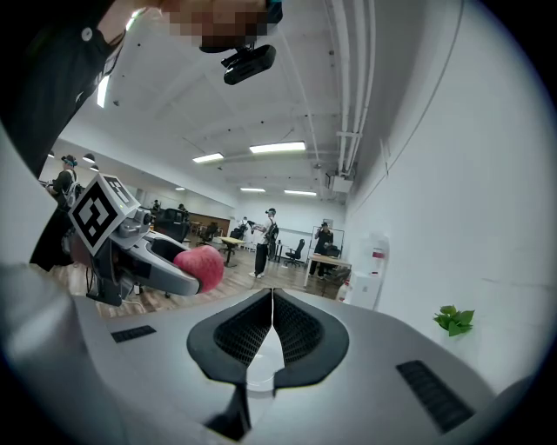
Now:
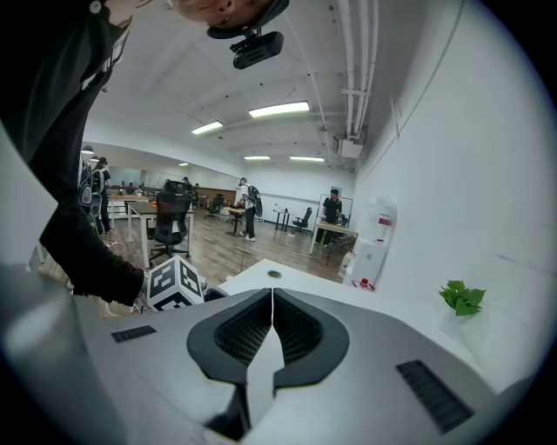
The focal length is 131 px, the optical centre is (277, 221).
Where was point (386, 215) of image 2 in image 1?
[379, 248]
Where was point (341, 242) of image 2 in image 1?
[335, 274]
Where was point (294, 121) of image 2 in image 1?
[290, 158]
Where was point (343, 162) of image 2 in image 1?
[334, 196]
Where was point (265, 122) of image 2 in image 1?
[264, 157]
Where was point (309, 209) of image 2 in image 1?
[302, 240]
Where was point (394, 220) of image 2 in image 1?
[387, 253]
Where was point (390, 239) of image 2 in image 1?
[384, 271]
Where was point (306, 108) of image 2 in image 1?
[302, 147]
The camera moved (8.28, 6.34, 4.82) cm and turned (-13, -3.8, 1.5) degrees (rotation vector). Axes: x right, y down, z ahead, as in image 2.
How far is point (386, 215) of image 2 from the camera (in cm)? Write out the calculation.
Match in image 1: (379, 248)
Lens distortion: too large to triangulate
Depth: about 111.1 cm
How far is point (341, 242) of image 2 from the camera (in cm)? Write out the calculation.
Match in image 1: (335, 274)
Lens distortion: too large to triangulate
Depth: about 257.0 cm
